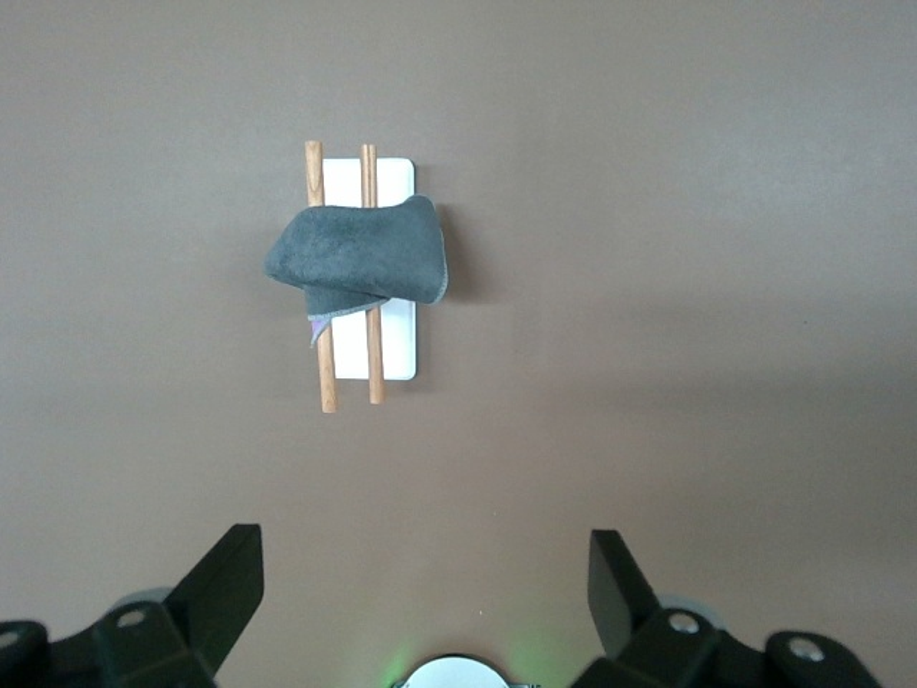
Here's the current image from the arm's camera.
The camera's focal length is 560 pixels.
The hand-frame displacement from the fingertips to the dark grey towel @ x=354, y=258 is 0.083m to the left, 0.113m up and 0.321m forward.
